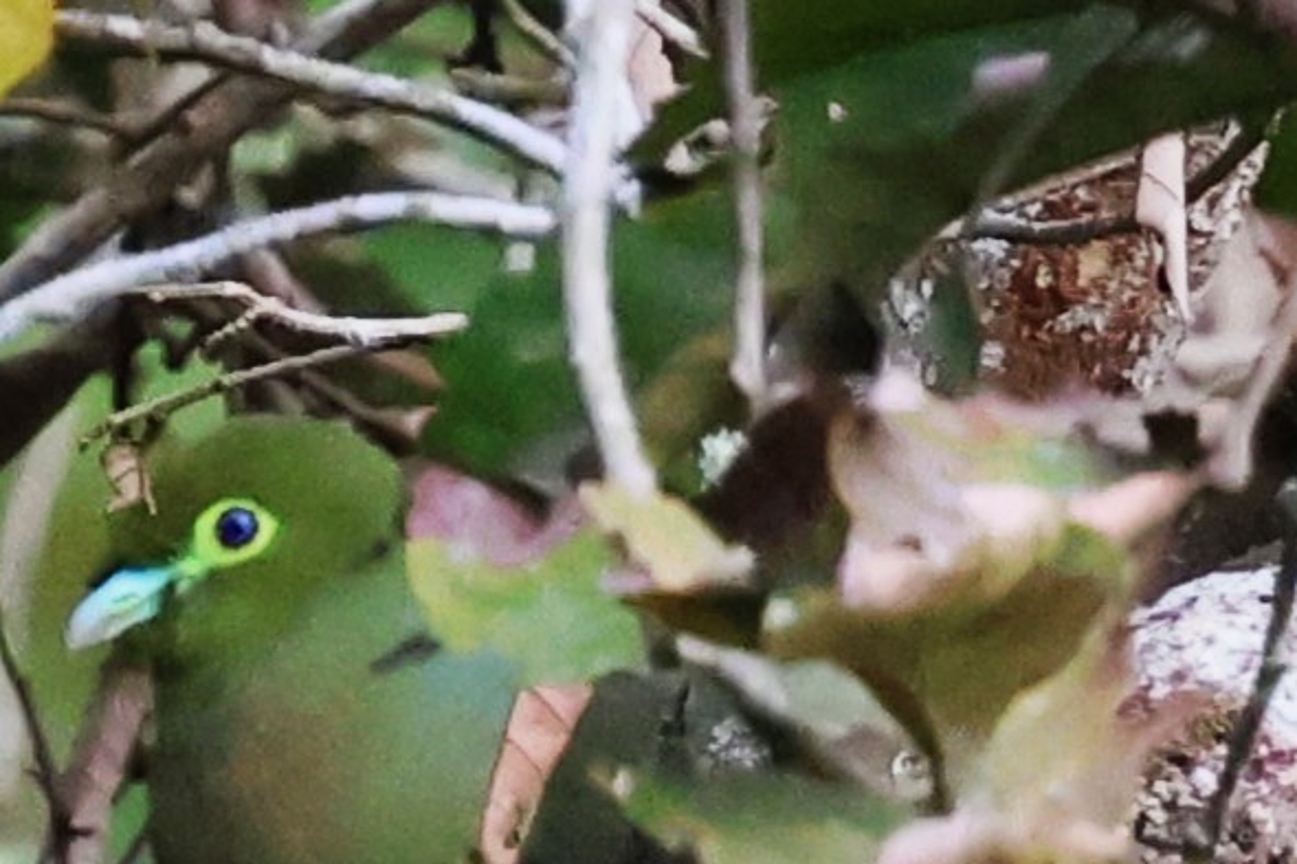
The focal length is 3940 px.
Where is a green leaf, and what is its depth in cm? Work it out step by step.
Location: (968, 559)
Edge pixels: (867, 682), (1073, 427)
Apparent size = sqrt((1073 - 867)**2 + (682 - 427)**2) = 328 px
True size ~ 4.8 cm
Depth = focal length * true size / apparent size = 3940 * 4.8 / 328 = 57.7 cm
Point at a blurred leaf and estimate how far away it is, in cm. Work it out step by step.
Location: (955, 858)
Edge pixels: (638, 823), (1126, 823)
Apparent size = 1126 - 638 = 488 px
True size ~ 7.0 cm
Depth = focal length * true size / apparent size = 3940 * 7.0 / 488 = 56.5 cm
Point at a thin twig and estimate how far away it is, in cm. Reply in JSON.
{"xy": [1245, 432], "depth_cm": 60.9}
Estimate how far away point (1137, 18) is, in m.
0.699
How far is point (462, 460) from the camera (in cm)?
72.9
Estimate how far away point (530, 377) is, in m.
0.731
